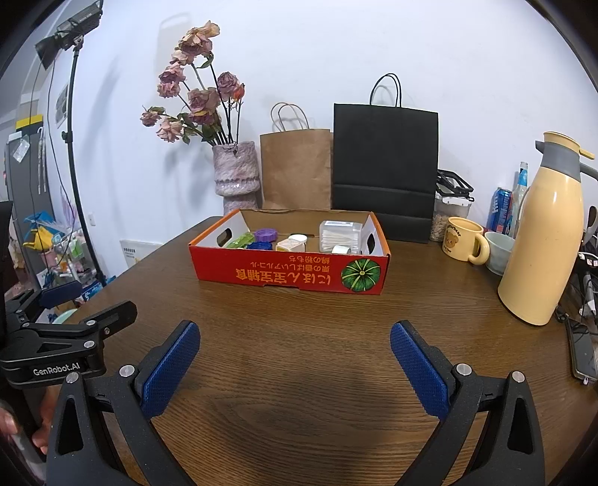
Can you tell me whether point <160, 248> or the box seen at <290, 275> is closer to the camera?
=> the box seen at <290, 275>
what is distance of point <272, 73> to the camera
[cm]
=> 51.6 centimetres
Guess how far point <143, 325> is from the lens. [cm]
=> 28.1 centimetres
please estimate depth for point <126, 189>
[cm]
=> 86.2 centimetres
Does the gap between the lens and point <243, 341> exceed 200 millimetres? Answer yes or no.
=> yes
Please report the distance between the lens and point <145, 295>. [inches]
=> 13.8 inches
